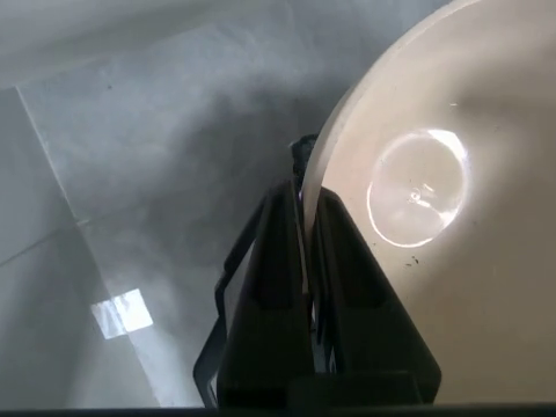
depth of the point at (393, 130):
0.143 m
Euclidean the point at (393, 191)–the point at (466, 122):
0.038 m
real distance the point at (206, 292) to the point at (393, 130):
0.642 m
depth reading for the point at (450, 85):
0.136 m
